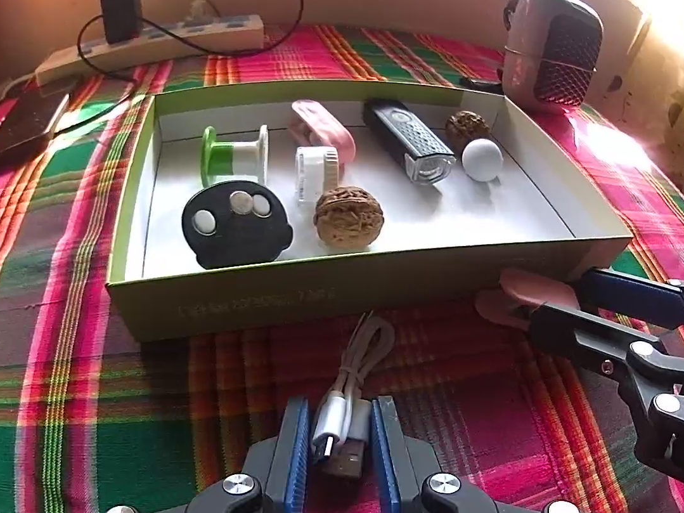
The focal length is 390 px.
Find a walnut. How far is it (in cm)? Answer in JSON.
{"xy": [346, 217], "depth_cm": 15.7}
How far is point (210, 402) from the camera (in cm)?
12.9
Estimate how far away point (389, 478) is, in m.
0.081
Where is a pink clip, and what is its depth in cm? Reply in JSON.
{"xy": [314, 128], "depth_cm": 19.3}
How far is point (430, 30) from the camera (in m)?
0.451
